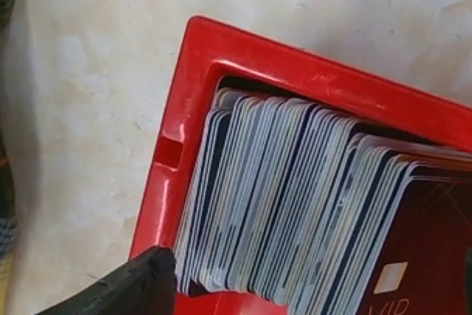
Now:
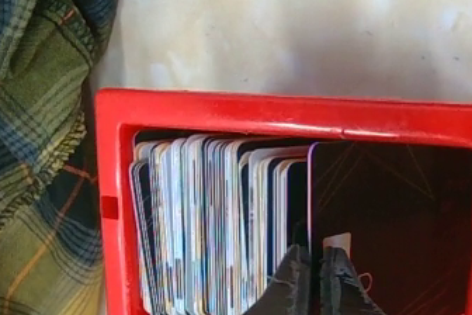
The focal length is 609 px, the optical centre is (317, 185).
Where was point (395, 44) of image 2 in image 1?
[330, 17]
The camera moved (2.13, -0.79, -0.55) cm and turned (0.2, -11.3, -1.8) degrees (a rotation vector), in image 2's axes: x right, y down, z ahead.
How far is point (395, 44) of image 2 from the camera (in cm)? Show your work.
Match in image 1: (330, 17)
Lens distortion: small
Corrected for the turn = (330, 17) rotated by (-0.2, 11.3, 1.8) degrees = (458, 18)
Disparity in x = 458 - 395 = 63 px
Pixels from centre = 458 - 317 = 141 px
Depth = (focal length × move right - pixels from centre × move ahead) / disparity = (609 × 2.13 - 141 × (-0.55)) / 63 = (1297.17 - (-77.55)) / 63 = 1374.72 / 63 = 21.8 cm
